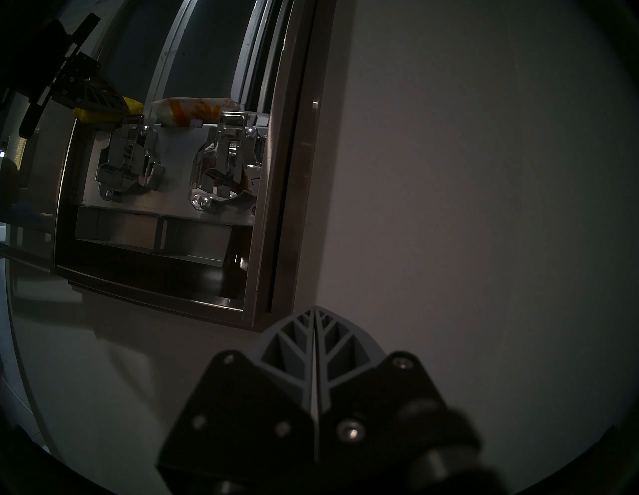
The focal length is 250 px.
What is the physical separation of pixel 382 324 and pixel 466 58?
0.34 m

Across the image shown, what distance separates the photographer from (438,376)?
26.1cm

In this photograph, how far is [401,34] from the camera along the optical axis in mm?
256

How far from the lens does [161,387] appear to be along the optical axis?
0.29 metres

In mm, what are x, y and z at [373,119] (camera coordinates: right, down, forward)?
(65, -141, 260)

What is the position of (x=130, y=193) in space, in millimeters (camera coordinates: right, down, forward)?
(-205, -58, 247)

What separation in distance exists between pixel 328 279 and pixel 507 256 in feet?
0.68

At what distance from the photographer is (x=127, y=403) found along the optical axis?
296 mm

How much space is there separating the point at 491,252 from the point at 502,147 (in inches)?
4.87

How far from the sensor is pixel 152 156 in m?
0.24

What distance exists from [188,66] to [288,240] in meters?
0.24

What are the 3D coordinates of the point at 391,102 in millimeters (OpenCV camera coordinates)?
(85, -161, 258)

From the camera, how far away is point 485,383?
0.26m

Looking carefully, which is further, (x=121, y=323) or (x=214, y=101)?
(x=121, y=323)

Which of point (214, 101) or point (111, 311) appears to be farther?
point (111, 311)

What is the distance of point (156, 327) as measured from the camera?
0.29 meters

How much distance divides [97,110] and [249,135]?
0.18 m

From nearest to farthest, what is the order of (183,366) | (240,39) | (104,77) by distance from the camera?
(104,77) < (240,39) < (183,366)

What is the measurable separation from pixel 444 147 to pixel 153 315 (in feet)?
1.33

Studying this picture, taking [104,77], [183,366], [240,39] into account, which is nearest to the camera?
[104,77]

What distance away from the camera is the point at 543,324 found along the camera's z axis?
9.86 inches

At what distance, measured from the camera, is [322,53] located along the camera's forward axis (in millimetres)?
258

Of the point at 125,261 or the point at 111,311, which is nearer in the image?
the point at 125,261
